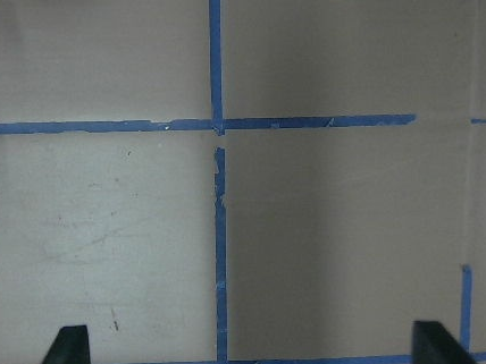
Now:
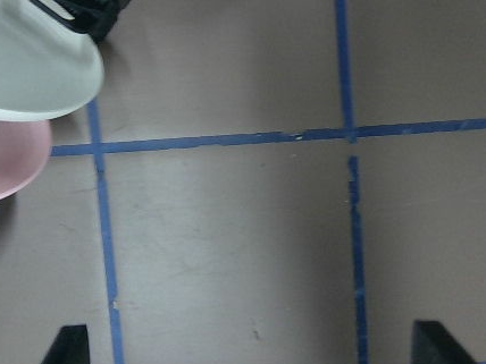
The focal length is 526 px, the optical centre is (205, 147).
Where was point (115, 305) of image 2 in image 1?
out of view
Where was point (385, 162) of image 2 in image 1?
[251, 157]
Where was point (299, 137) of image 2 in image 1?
[167, 127]
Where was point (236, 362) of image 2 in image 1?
[96, 352]
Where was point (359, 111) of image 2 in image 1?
[229, 103]
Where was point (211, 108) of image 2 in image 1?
[78, 93]
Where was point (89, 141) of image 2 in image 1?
out of view
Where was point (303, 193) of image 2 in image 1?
[169, 184]
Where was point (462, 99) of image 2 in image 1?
[328, 98]
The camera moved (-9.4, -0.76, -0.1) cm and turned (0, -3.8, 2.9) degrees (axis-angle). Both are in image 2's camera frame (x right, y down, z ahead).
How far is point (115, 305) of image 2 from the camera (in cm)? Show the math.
Same point in image 1: out of view, so can't triangulate
Depth by eye ~ 52.2 cm
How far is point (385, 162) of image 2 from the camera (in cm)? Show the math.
Same point in image 1: (251, 157)
Lens distortion: small
Corrected for the turn = (251, 157) rotated by (0, 3.8, -2.9) degrees = (287, 154)
Parallax in x = 287 - 385 = -98 px
Pixels from centre = 287 - 205 = 82 px
Depth = (focal length * move right - pixels from centre * move ahead) / parallax = (526 * (-9.4) - 82 * (-0.1)) / (-98) = (-4944.4 - (-8.2)) / (-98) = -4936.2 / (-98) = 50.4 cm
